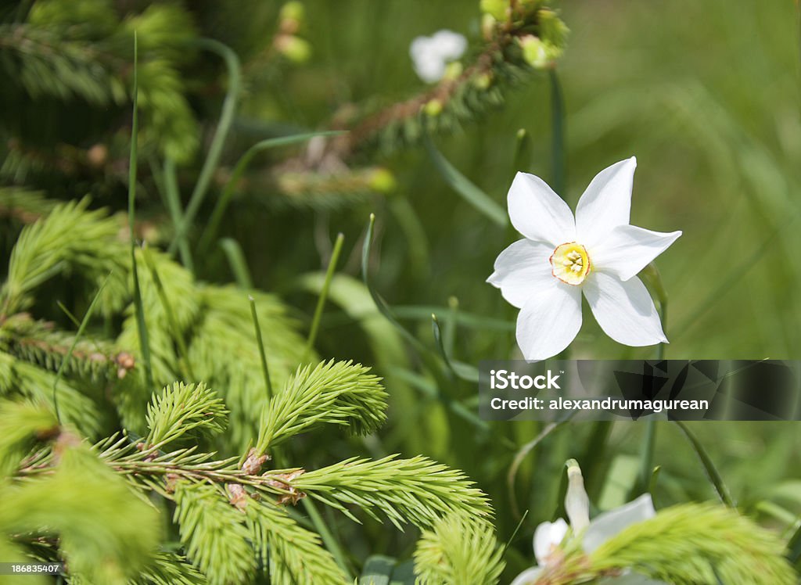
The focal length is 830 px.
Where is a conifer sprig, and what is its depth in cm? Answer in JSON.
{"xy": [395, 489], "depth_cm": 25.4}
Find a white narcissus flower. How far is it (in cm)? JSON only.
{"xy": [578, 264], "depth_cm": 27.6}
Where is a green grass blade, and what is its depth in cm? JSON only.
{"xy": [133, 237], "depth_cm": 30.4}
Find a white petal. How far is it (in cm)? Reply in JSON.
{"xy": [630, 249], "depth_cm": 26.6}
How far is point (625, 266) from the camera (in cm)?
26.7
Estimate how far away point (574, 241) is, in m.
0.278
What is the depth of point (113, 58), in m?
0.391
